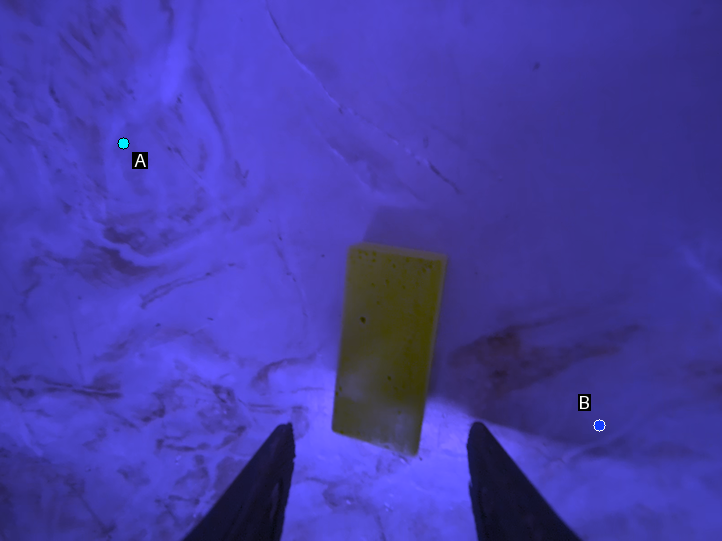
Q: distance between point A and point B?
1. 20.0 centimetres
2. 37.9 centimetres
1.
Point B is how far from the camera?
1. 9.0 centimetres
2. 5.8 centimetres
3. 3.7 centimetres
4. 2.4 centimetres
1.
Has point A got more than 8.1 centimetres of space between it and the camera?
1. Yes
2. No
1.
